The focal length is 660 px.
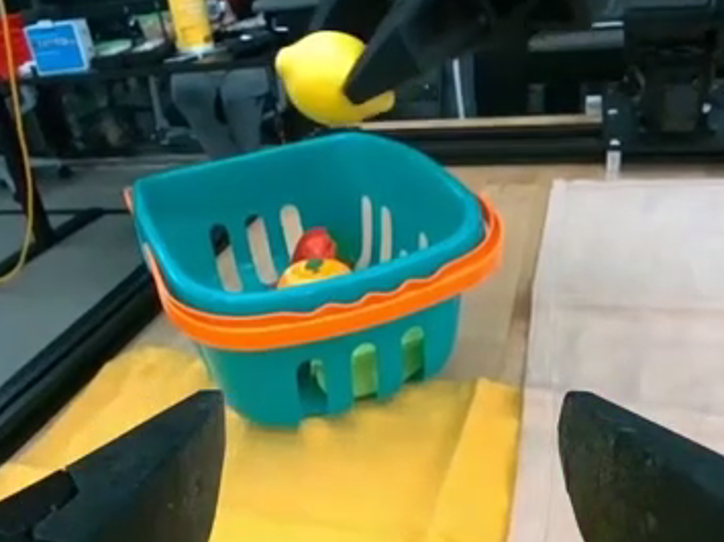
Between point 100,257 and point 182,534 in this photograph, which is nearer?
point 182,534

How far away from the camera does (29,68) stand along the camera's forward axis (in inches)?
85.01

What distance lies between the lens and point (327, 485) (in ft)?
0.967

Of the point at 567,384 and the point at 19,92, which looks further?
the point at 19,92

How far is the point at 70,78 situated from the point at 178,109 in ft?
3.231

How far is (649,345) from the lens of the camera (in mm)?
366

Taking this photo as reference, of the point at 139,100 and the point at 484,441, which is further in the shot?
the point at 139,100

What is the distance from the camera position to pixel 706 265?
440mm

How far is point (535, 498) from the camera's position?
274 millimetres

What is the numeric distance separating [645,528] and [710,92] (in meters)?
0.645

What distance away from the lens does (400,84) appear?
1.055 ft

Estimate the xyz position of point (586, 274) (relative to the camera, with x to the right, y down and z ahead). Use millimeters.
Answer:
(149, 3, 446)

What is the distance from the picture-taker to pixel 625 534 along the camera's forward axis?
0.276 feet

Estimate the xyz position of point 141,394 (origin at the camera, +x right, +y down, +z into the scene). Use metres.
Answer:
(-0.127, 0.071, 0.373)

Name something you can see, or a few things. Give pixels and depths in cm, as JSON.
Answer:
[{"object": "tub", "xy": [308, 300], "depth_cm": 27.6}]

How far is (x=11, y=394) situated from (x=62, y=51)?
203.8cm

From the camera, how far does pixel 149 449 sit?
7.9 cm

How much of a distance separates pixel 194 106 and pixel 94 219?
2.328ft
